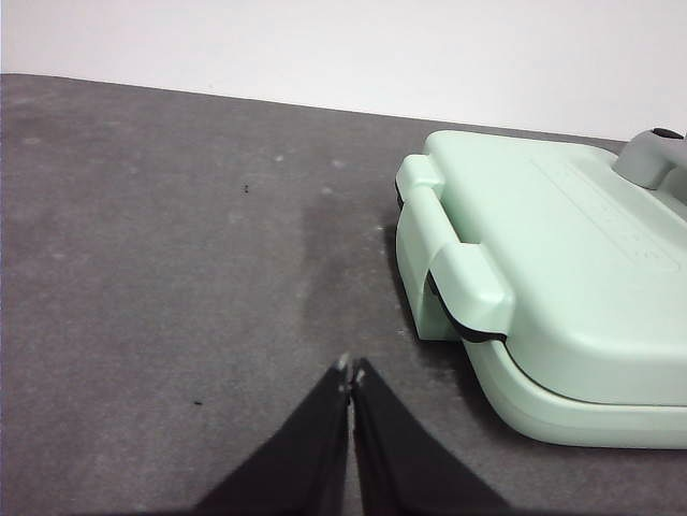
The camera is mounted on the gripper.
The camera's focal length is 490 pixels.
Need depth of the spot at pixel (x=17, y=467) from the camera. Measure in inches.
roughly 8.2 inches
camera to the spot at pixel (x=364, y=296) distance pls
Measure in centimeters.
roughly 34.0 centimeters
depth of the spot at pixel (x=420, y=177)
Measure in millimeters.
roughly 332 millimeters
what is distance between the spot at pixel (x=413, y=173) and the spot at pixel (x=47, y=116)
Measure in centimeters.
roughly 42.0 centimeters
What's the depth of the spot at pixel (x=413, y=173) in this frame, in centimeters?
roughly 34.0 centimeters
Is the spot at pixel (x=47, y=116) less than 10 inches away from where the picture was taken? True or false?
false
